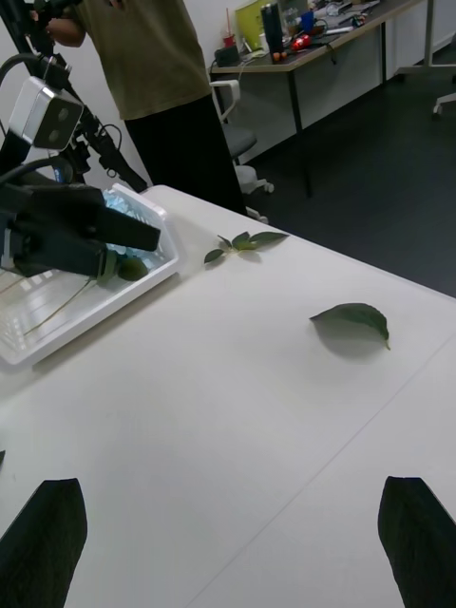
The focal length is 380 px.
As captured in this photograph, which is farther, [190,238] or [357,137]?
[357,137]

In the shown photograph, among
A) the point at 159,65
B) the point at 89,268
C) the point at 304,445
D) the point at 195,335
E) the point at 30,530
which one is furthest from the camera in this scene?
the point at 159,65

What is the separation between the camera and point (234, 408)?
456mm

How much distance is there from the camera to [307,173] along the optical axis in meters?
2.159

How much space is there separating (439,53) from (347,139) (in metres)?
1.550

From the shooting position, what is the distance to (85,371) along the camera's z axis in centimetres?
58.5

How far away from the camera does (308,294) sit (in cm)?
56.5

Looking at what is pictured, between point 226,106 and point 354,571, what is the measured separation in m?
2.464

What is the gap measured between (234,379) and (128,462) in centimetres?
16.3

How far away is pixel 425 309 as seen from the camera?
47.9cm

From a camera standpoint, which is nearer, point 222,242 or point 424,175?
point 222,242

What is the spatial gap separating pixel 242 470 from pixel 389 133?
275.4 cm

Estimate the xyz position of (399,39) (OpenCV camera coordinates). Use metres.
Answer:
(1.448, -2.188, 3.035)

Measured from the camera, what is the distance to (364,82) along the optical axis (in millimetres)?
3064

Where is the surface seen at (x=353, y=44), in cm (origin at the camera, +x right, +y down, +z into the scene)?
(100.2, -200.6, 283.4)

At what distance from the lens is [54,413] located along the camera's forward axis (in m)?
0.539

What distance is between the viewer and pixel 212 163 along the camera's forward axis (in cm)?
144.8

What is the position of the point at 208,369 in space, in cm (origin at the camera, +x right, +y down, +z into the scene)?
(-2.0, 8.8, 51.5)

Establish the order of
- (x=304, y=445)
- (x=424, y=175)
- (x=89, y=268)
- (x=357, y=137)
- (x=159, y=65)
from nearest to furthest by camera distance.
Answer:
(x=89, y=268) → (x=304, y=445) → (x=159, y=65) → (x=424, y=175) → (x=357, y=137)

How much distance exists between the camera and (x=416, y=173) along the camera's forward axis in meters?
2.072

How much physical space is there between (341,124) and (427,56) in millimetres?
980

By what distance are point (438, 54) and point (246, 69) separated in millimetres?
2292
